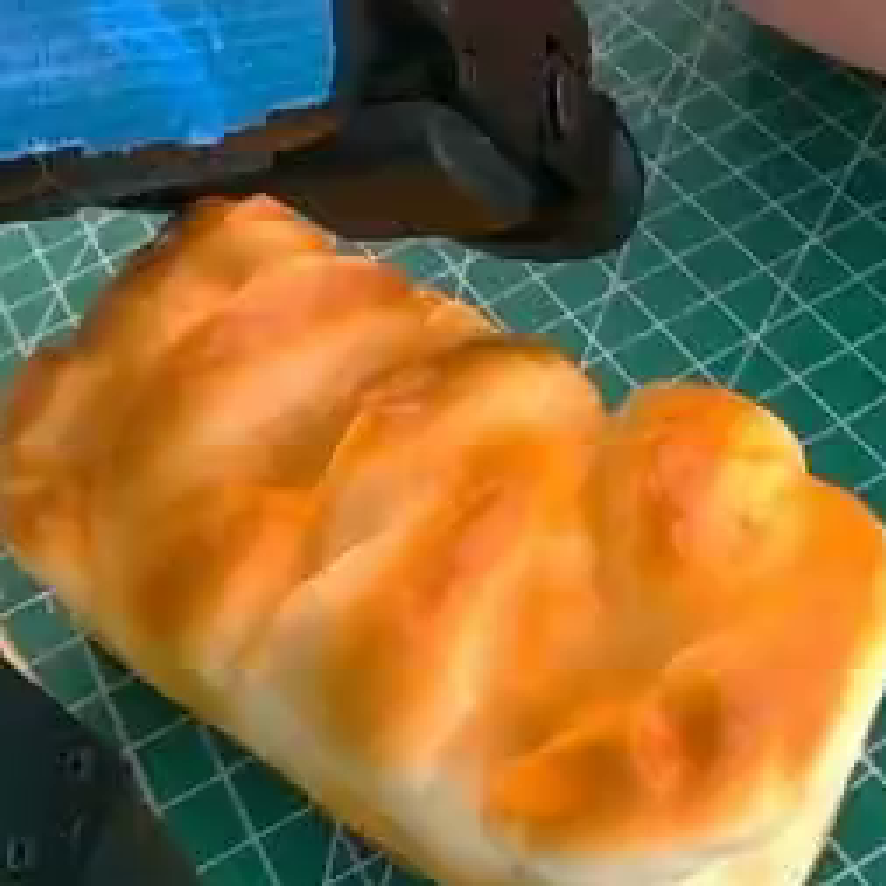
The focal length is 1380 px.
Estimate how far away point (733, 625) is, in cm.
13.1
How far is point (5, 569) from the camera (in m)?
0.203
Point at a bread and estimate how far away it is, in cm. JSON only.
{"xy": [572, 649], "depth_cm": 13.5}
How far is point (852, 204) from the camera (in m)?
0.218
